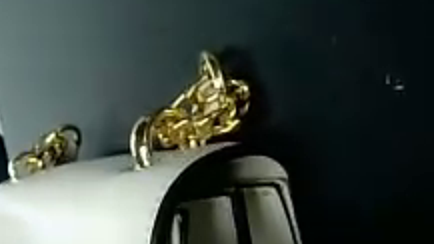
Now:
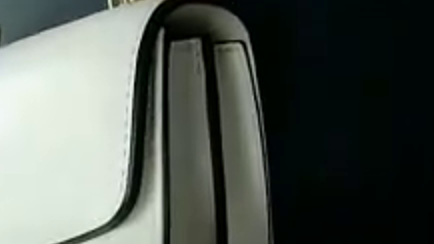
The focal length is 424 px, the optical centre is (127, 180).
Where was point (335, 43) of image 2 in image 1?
[376, 166]
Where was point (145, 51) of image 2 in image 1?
[159, 233]
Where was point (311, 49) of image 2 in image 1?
[352, 174]
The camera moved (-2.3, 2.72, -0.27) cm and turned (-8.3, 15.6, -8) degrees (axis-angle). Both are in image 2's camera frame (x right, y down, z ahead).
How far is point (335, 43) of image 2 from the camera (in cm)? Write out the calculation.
Match in image 1: (376, 166)
Lens distortion: too large to triangulate
Depth by eye: about 10.2 cm
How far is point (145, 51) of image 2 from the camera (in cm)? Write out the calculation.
Match in image 1: (159, 233)
Lens distortion: too large to triangulate
Depth by eye: about 9.8 cm
